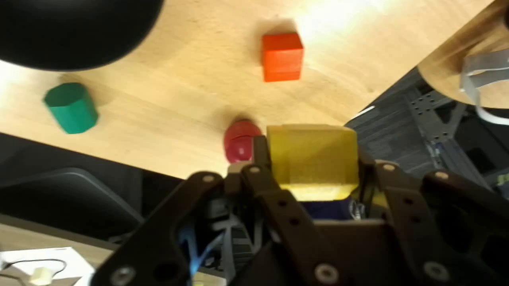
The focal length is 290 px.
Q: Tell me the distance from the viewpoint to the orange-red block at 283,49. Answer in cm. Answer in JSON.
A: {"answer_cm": 27.1}
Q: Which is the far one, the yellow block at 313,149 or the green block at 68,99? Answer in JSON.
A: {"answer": "green block"}
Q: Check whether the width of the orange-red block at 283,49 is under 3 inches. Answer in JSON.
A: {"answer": true}
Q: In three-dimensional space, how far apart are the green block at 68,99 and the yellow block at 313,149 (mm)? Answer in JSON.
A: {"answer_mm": 259}
